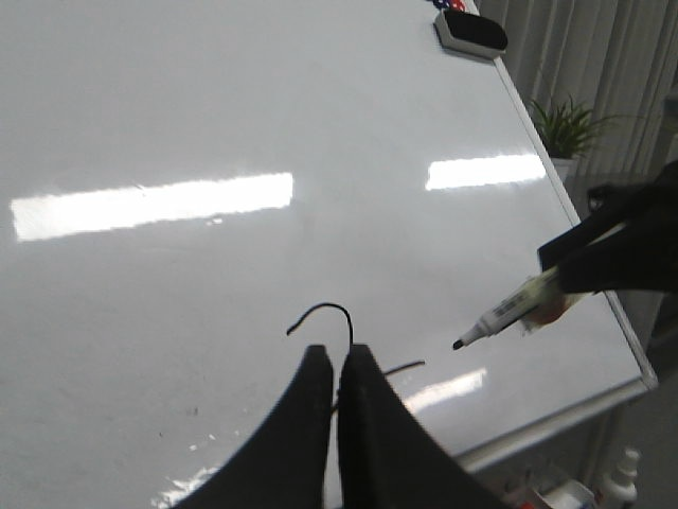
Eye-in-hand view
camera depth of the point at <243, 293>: 16.4 in.
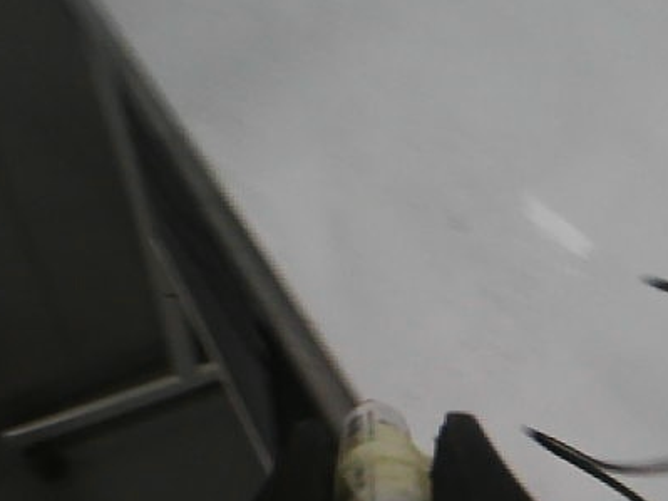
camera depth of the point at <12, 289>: 46.6 in.
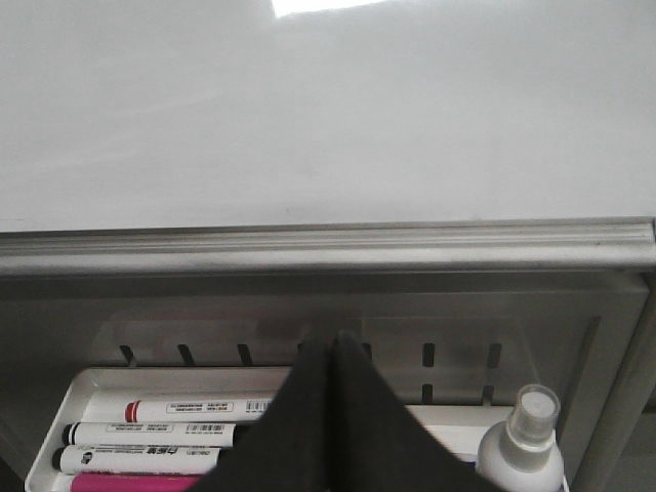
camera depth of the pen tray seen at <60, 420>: 12.8 in.
